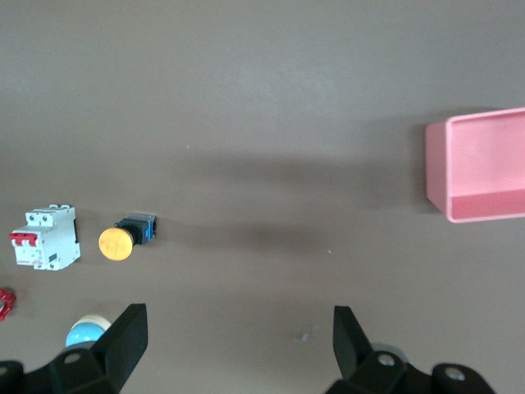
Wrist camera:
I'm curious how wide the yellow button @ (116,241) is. About 3.9 cm, judging by the image.
